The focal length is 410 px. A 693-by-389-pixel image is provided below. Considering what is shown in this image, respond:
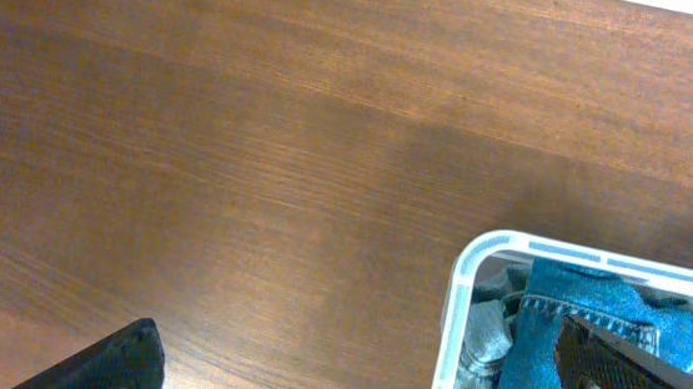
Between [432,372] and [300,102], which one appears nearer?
[432,372]

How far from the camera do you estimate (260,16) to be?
0.390 metres

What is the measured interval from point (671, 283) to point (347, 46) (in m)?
0.305

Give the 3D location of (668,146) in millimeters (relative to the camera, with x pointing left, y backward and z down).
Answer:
(-279, -337, -42)

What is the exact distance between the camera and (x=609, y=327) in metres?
0.214

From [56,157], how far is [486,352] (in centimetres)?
42.3

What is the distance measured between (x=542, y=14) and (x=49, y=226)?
50.5 centimetres

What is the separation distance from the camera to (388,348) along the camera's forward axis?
35.5cm

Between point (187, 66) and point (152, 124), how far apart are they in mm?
65

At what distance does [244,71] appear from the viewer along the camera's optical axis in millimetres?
388

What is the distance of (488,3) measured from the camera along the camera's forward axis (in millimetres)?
365

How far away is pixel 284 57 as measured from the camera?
0.384m

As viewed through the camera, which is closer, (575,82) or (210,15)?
(575,82)

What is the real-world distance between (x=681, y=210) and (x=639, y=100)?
3.98 inches

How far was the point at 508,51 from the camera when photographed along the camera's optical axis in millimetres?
359

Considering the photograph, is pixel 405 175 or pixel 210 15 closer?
pixel 405 175

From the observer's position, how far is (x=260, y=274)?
0.372 meters

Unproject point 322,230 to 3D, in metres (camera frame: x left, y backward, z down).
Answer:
(0.021, -0.369, 0.032)

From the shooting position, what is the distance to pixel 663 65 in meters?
0.342

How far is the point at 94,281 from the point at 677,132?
546 mm

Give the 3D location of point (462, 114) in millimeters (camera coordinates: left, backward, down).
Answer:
(-105, -360, -72)
